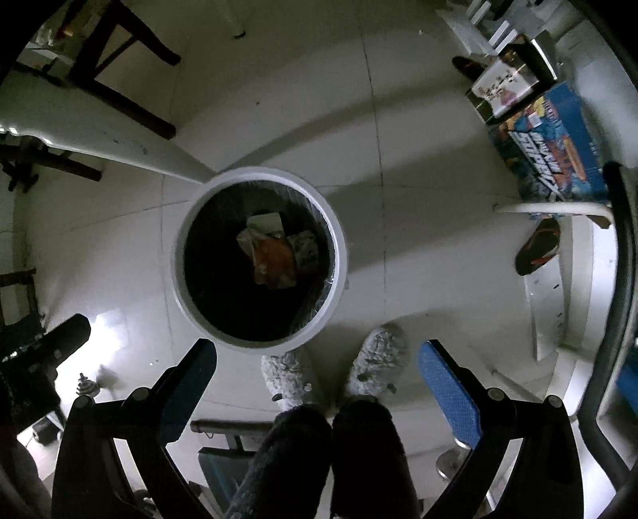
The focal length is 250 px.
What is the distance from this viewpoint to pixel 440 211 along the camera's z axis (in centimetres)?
53.5

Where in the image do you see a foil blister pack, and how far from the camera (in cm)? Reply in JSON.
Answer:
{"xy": [305, 247], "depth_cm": 44.9}

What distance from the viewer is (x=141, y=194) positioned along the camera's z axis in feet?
1.957

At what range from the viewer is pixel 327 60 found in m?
0.509

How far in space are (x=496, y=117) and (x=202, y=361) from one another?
0.787 m

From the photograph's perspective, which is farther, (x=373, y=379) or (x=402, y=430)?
(x=402, y=430)

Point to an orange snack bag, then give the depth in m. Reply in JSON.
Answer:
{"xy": [274, 256], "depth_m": 0.435}

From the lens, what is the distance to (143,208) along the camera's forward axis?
60.0cm

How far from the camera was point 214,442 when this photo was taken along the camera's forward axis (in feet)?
2.175

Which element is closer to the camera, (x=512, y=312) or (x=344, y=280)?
(x=344, y=280)

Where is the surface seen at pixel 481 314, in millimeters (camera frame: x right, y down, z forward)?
(448, 117, 552)

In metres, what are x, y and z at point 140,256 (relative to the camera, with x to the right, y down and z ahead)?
(-0.541, -0.047, 0.616)

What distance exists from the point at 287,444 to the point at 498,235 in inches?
27.79

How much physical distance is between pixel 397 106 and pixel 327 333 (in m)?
0.616

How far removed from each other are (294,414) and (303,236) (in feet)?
1.235

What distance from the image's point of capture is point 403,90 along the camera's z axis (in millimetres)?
504

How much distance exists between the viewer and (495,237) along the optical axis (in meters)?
0.528

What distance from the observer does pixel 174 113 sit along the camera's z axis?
0.562 m

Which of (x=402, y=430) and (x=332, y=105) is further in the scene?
(x=402, y=430)
